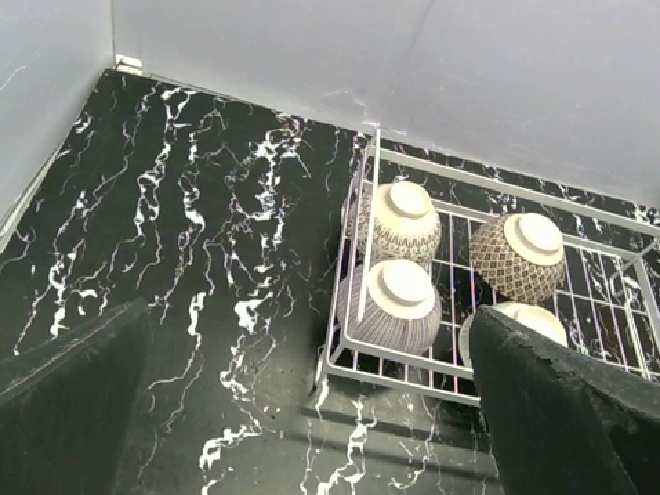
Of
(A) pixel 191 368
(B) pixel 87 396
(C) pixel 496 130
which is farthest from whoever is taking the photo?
(C) pixel 496 130

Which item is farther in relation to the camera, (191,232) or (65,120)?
(65,120)

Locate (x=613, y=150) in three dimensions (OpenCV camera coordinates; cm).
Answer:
(42.9, -14.7, 82.5)

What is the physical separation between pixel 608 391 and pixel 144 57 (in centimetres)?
80.6

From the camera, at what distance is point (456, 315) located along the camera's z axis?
25.40 inches

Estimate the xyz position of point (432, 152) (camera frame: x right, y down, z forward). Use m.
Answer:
(0.156, -0.144, 0.829)

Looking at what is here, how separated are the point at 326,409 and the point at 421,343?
0.114 metres

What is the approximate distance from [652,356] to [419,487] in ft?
1.258

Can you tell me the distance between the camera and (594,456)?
83 millimetres

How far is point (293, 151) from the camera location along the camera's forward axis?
2.445 ft

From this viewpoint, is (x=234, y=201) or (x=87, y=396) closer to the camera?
(x=87, y=396)

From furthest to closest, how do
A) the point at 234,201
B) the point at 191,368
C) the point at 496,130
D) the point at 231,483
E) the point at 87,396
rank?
the point at 496,130
the point at 234,201
the point at 191,368
the point at 231,483
the point at 87,396

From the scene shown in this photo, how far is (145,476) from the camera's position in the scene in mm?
450

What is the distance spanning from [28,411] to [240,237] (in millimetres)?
549

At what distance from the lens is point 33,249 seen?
54.9 cm

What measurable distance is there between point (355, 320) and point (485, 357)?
34.8 centimetres

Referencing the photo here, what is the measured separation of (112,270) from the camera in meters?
0.559

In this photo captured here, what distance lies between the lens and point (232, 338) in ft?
1.807

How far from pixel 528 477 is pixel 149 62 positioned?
793mm

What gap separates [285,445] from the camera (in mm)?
499

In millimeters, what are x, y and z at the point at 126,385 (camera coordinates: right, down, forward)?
(-50, 34, 131)

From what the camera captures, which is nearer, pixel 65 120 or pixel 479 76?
pixel 65 120

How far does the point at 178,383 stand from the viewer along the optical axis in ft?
1.662
